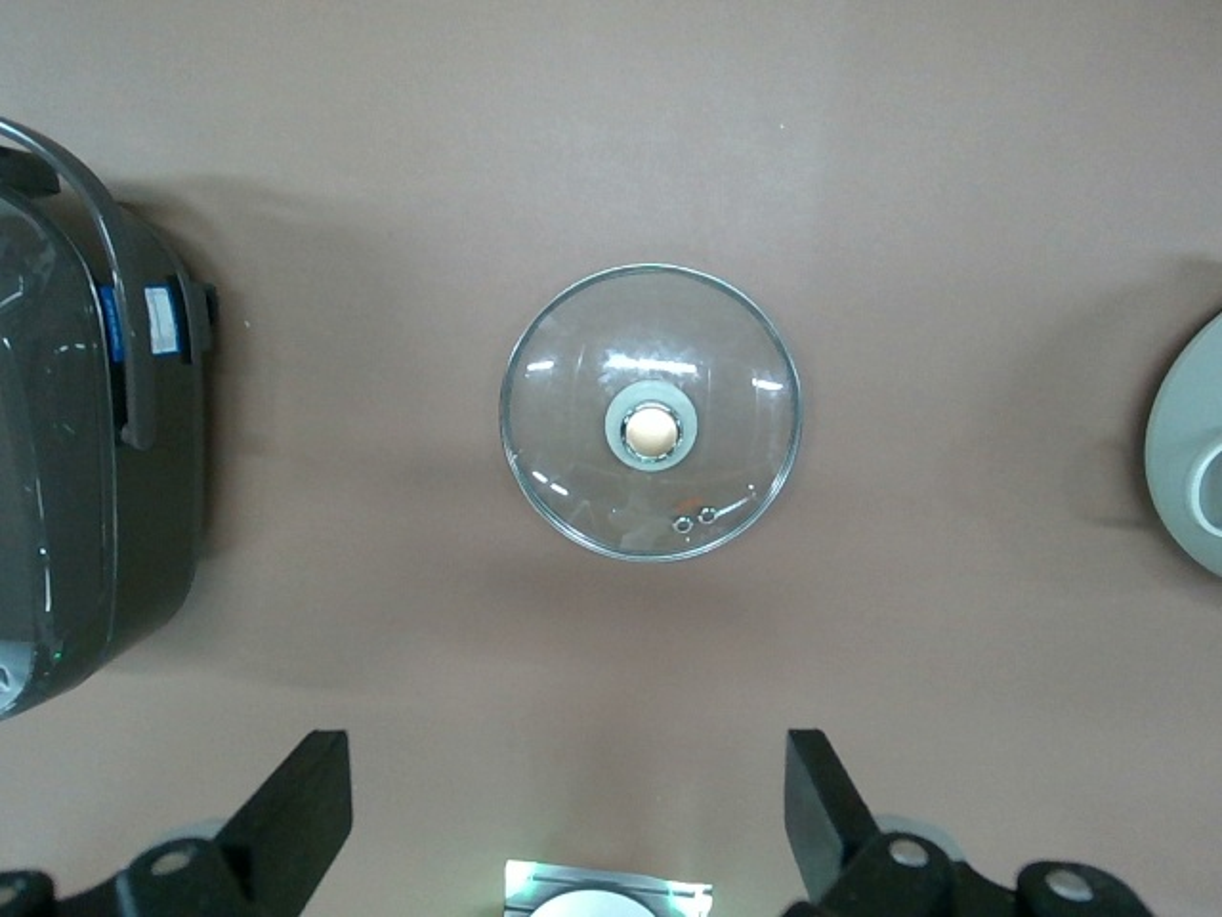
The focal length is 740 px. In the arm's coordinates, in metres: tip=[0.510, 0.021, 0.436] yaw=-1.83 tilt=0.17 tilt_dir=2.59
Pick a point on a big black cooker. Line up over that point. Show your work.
Big black cooker: pixel (77, 480)
Where the gripper would land: (629, 414)
Gap right in the image ≈ -0.329 m
Gap up in the image ≈ -0.010 m
Image right, in the arm's axes = (cos(yaw), sin(yaw)) = (cos(-1.83), sin(-1.83)) = (-0.256, -0.967)
Image up, in the arm's axes = (-sin(yaw), cos(yaw)) = (0.967, -0.256)
Move = gap right * image right + gap up * image up = -0.329 * (-0.256, -0.967) + (-0.010) * (0.967, -0.256) = (0.075, 0.321) m
Target = tip + move = (0.510, 0.021) + (0.075, 0.321) = (0.585, 0.342) m
Length of the move = sqrt(0.075^2 + 0.321^2) = 0.330 m
Lined up before the move (within 0.02 m)? 0.330 >= 0.02, so no
